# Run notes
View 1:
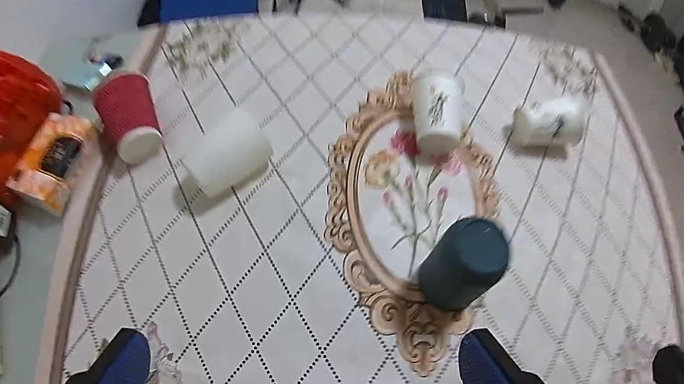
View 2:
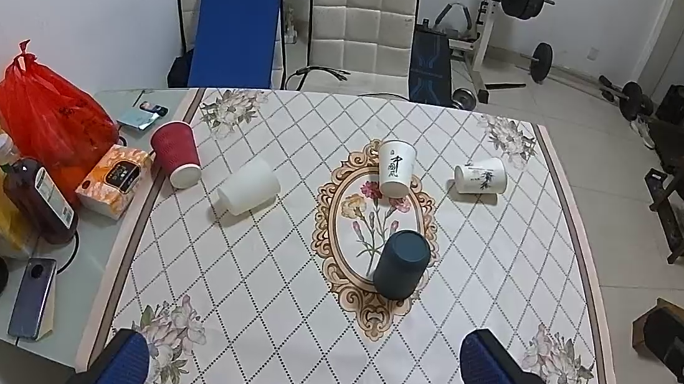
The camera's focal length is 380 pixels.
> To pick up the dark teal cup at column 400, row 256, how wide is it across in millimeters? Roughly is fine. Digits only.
65
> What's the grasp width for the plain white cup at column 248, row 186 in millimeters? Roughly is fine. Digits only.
70
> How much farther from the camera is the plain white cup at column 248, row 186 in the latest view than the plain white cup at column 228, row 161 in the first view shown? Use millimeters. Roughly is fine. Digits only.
217
